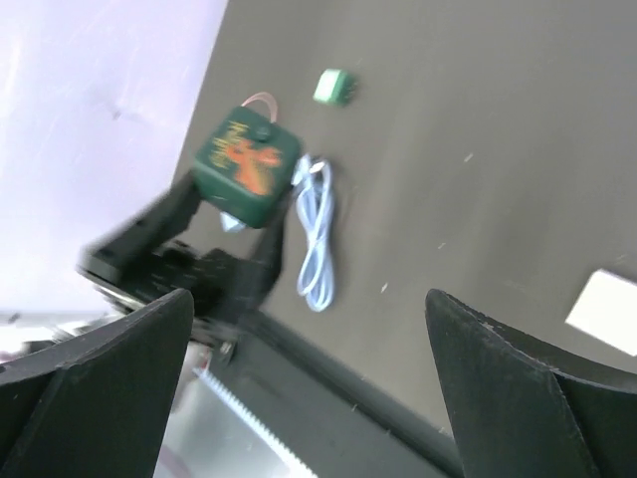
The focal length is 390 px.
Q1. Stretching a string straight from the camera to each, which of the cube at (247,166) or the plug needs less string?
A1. the cube

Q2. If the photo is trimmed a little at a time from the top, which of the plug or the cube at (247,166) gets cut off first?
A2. the plug

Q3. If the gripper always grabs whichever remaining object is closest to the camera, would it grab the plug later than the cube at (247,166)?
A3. yes

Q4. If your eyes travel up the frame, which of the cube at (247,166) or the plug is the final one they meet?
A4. the plug

